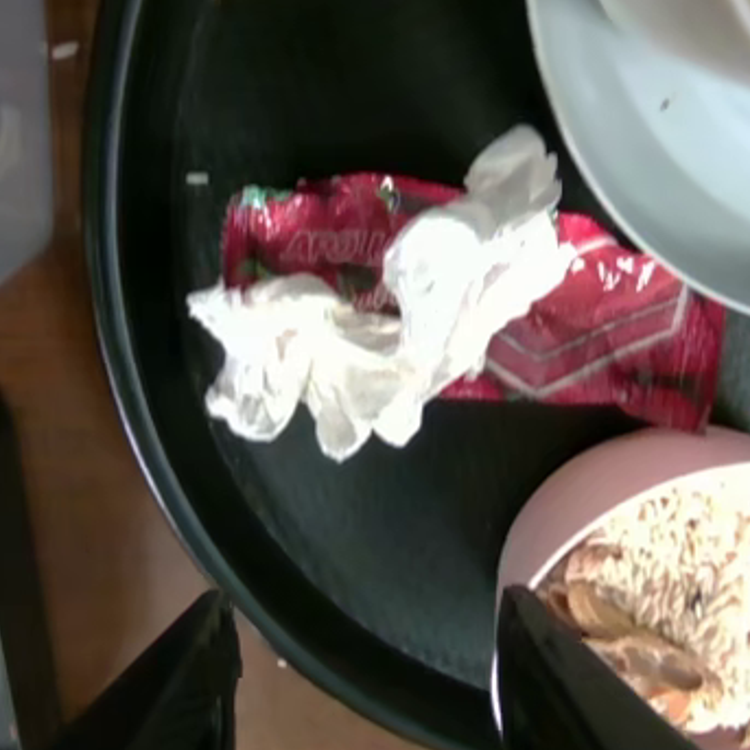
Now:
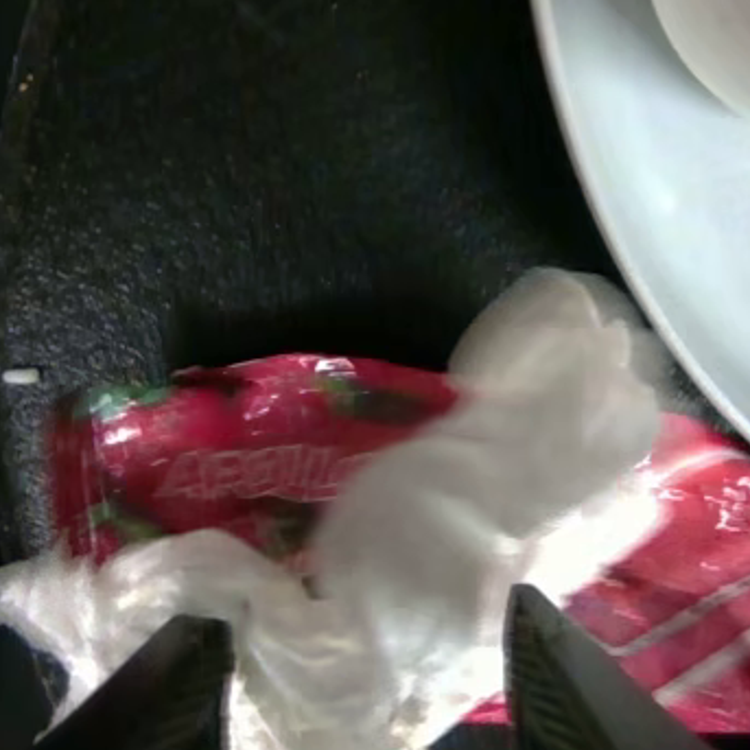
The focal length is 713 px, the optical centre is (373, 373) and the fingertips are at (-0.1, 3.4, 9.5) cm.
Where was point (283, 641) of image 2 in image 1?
[347, 330]
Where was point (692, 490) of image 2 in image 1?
[589, 259]
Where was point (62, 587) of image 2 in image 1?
[223, 301]
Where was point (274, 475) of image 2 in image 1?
[350, 248]
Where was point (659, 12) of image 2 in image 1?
out of view
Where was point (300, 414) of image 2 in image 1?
[368, 210]
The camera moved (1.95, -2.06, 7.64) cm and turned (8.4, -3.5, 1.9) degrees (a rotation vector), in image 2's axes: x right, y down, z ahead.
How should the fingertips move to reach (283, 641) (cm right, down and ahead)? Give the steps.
In image 1: (347, 330)
Lens distortion: small
Without the rotation = (347, 330) rotated by (-8.4, 3.5, -1.9) degrees = (391, 435)
Parallax in y = 435 − 641 = -206 px
Pixels from centre = 435 − 373 = 62 px
Depth = (focal length × move down − pixels from centre × move ahead) ÷ parallax = (713 × (-2.06) − 62 × 7.64) ÷ (-206) = (-1468.78 − 473.68) ÷ (-206) = -1942.46 ÷ (-206) = 9.4 cm
Right of the camera = (x − centre x) × depth ÷ focal length = (283 − 373) × 9.4 ÷ 713 = -1.2 cm
Down from the camera = (y − centre y) × depth ÷ focal length = (641 − 373) × 9.4 ÷ 713 = 3.5 cm
From the fingertips = (right, down, depth) − fingertips = (-1.2, 3.5, 9.4) − (-0.1, 3.4, 9.5) = (-1.1, 0.1, -0.1) cm
If I closed now, would that point be between the fingertips? yes
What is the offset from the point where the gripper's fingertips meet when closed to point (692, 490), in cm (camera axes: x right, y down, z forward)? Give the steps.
In image 1: (589, 259)
Lens distortion: small
Without the rotation = (589, 259) rotated by (-8.4, 3.5, -1.9) degrees = (632, 355)
Parallax in y = 355 − 490 = -135 px
Pixels from centre = 355 − 373 = -18 px
Depth = (focal length × move down − pixels from centre × move ahead) ÷ parallax = (713 × (-2.06) − (-18) × 7.64) ÷ (-135) = (-1468.78 − (-137.52)) ÷ (-135) = -1331.26 ÷ (-135) = 9.9 cm
Right of the camera = (x − centre x) × depth ÷ focal length = (692 − 373) × 9.9 ÷ 713 = 4.4 cm
Down from the camera = (y − centre y) × depth ÷ focal length = (490 − 373) × 9.9 ÷ 713 = 1.6 cm
From the fingertips = (right, down, depth) − fingertips = (4.4, 1.6, 9.9) − (-0.1, 3.4, 9.5) = (4.5, -1.8, 0.4) cm
If I closed now, would that point be between the fingertips? maybe
